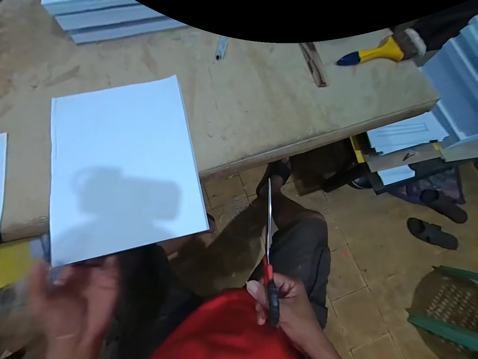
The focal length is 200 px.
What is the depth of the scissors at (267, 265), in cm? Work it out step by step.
Edges: (268, 180), (277, 326)
Physical span parallel to the image plane ≈ 25.7 cm
Span in the image = √((277 − 268)² + (326 − 180)²) = 146 px
Depth = focal length × physical span / span in the image = 200 × 25.7 / 146 = 35.2 cm
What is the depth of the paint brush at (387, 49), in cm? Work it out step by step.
Edges: (336, 62), (426, 48)
Physical span parallel to the image plane ≈ 18.0 cm
Span in the image = √((426 − 336)² + (62 − 48)²) = 91 px
Depth = focal length × physical span / span in the image = 200 × 18.0 / 91 = 39.6 cm
